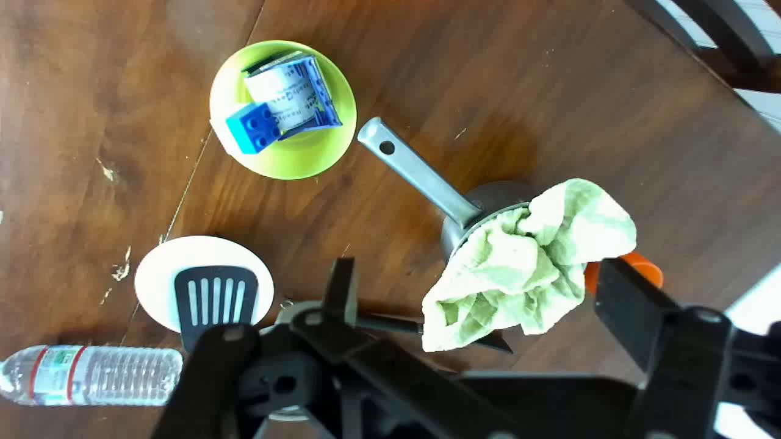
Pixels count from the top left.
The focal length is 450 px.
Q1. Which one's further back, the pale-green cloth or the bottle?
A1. Looks like the bottle.

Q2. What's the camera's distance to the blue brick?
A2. I'd estimate 358 mm.

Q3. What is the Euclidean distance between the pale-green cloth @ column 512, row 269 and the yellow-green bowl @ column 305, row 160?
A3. Just about 214 mm.

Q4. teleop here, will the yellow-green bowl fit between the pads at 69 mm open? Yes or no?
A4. no

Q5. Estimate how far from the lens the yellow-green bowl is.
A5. Its depth is about 409 mm.

